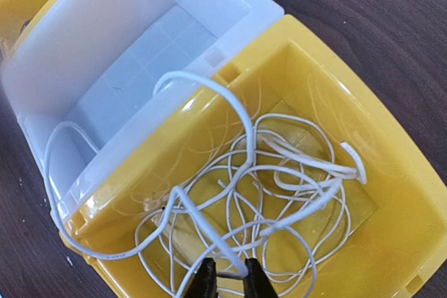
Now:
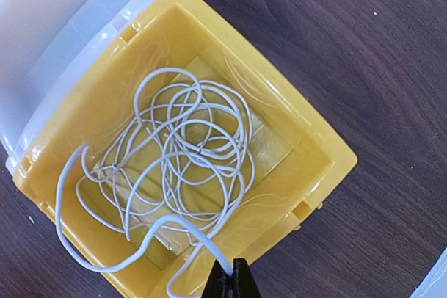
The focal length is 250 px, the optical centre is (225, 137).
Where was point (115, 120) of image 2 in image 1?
[189, 171]
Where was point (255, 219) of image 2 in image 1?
[357, 292]
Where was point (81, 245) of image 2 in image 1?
out of view
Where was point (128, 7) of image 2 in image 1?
[225, 40]
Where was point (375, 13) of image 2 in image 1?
out of view
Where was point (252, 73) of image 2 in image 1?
[380, 134]
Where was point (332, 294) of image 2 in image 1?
out of view
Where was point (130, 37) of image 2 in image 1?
[232, 78]
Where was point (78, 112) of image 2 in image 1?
[156, 166]
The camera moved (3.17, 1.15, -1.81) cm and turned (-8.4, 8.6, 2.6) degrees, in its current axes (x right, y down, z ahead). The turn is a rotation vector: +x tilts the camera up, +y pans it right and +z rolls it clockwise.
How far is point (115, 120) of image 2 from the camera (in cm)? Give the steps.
Same point in image 1: (189, 171)
Lens distortion: too large to triangulate
Depth by eye ≈ 15.1 cm
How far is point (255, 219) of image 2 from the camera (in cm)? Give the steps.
Same point in image 1: (357, 292)
Lens distortion: too large to triangulate
Depth by eye ≈ 11.9 cm
